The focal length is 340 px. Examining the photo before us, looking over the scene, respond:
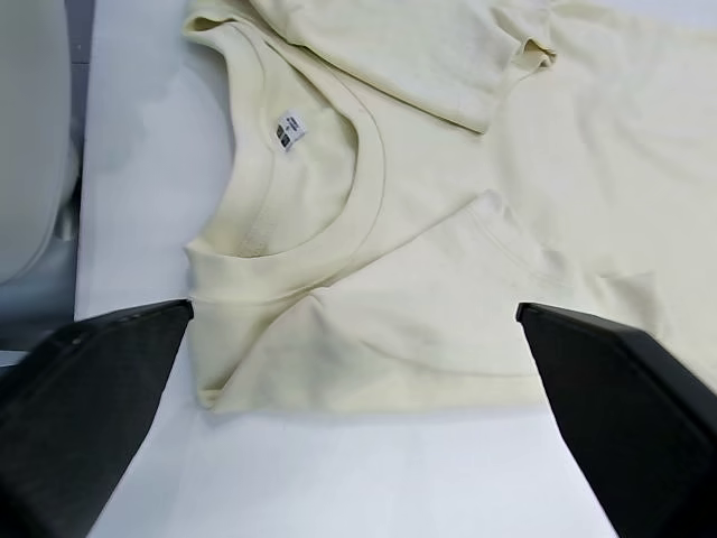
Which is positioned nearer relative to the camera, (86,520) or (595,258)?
(86,520)

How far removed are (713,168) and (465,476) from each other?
0.977ft

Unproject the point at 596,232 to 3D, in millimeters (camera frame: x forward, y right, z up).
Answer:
(214, 150, 35)

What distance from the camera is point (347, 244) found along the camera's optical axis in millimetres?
164

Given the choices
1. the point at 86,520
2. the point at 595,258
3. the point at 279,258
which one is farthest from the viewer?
the point at 595,258

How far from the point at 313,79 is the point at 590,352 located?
191 millimetres

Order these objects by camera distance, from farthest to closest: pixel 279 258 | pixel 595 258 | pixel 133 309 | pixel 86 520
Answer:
pixel 595 258, pixel 279 258, pixel 133 309, pixel 86 520

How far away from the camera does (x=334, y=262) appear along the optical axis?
0.160 metres

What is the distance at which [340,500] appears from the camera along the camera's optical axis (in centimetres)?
13.9

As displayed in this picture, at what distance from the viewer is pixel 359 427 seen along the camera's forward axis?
0.147m

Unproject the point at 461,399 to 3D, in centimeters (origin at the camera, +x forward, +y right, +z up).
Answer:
(16.1, 4.9, -5.3)

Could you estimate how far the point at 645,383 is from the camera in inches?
2.22

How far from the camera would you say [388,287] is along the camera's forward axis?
6.38 inches

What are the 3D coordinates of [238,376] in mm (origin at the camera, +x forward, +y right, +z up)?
(134, -47, -34)

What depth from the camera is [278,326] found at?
140 mm

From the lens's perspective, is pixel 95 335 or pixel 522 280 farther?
pixel 522 280

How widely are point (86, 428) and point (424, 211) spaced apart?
165 mm

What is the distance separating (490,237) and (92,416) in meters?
0.181

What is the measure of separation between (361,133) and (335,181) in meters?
0.036

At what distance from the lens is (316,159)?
6.93 inches

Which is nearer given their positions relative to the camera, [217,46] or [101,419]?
[101,419]

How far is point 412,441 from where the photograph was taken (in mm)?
153

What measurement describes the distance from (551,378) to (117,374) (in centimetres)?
9.8
